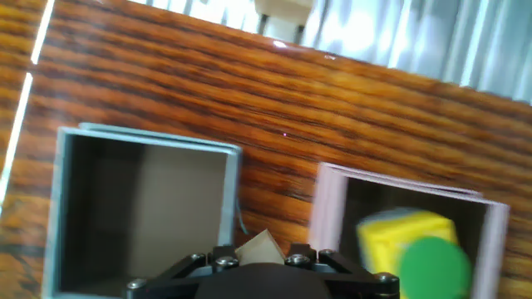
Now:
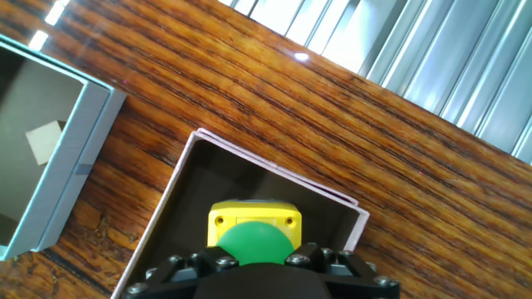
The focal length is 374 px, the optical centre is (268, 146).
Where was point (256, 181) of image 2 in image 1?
[380, 196]
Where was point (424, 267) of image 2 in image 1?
out of view
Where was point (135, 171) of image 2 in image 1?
[269, 212]
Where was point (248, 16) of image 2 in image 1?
[331, 52]
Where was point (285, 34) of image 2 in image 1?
[367, 59]
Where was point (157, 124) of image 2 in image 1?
[278, 166]
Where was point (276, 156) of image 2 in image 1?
[388, 168]
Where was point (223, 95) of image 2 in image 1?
[327, 127]
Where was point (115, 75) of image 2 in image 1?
[233, 133]
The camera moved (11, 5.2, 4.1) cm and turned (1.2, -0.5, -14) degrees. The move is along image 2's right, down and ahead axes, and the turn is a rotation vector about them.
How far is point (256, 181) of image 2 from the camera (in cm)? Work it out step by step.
Same point in image 1: (380, 196)
Lens distortion: small
Corrected for the turn = (380, 196) rotated by (-1.2, 0.5, 14) degrees = (367, 230)
Shift in x = 367 - 256 = 111 px
Pixels from centre = 367 - 268 = 99 px
Depth = (focal length * move right - pixels from centre * move ahead) / shift = (374 * 11 - 99 * 4.1) / 111 = (4114 - 405.9) / 111 = 3708.1 / 111 = 33.4 cm
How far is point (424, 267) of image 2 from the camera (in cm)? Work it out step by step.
Same point in image 1: out of view, so can't triangulate
Estimated depth: about 34.8 cm
